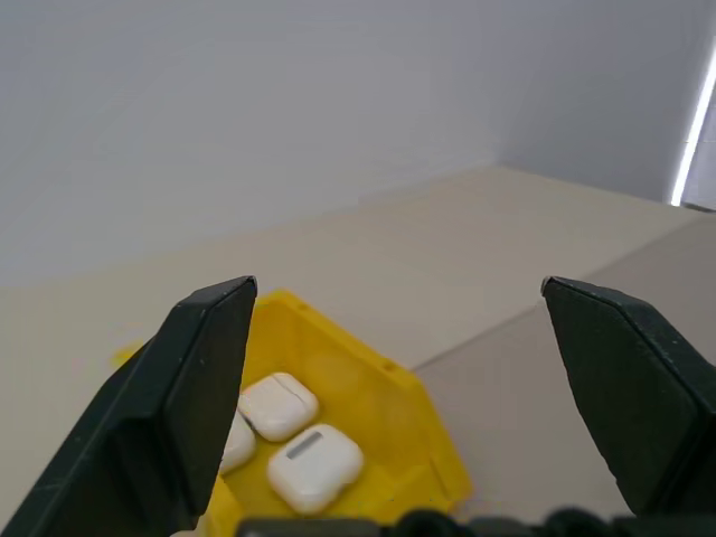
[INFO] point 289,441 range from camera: 28.0 cm
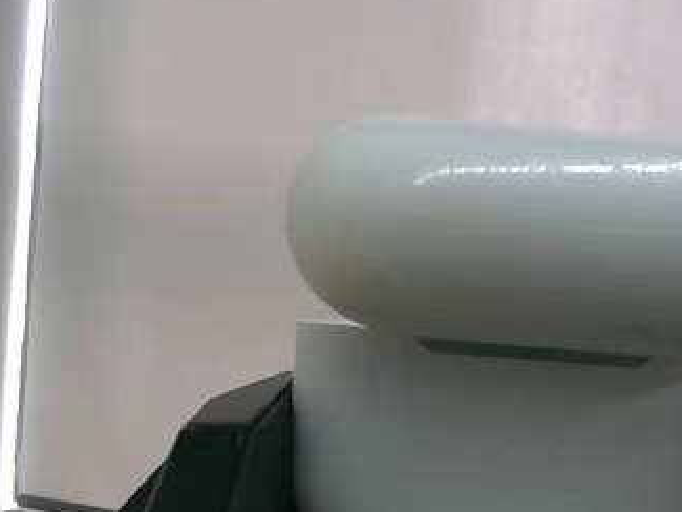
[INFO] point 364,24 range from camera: 103.3 cm
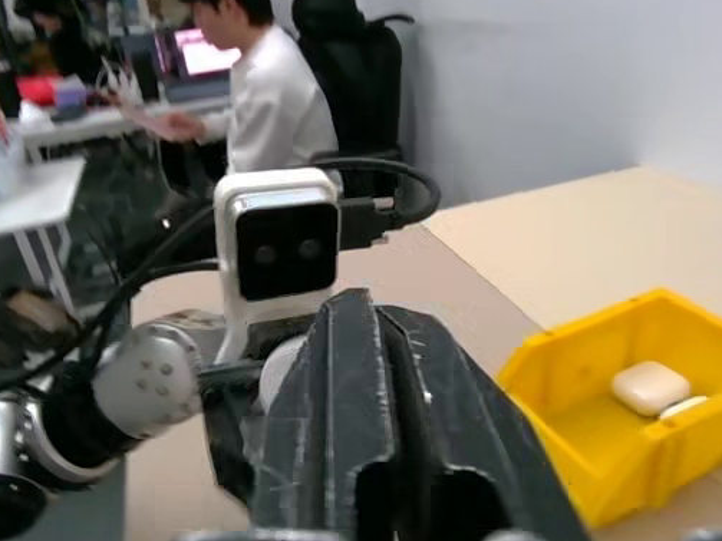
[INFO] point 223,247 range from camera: 21.3 cm
